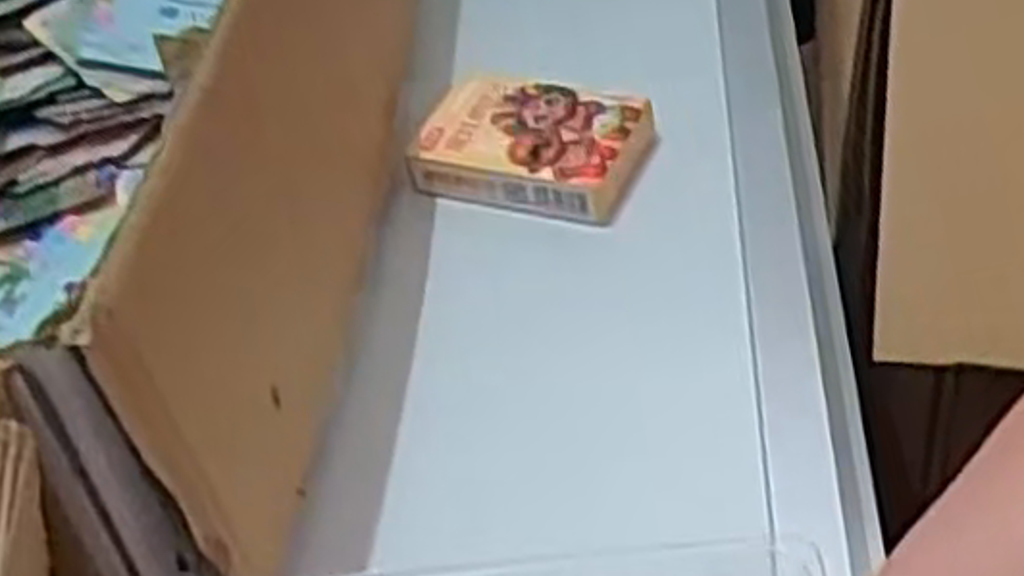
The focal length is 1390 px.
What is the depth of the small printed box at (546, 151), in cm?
60.9
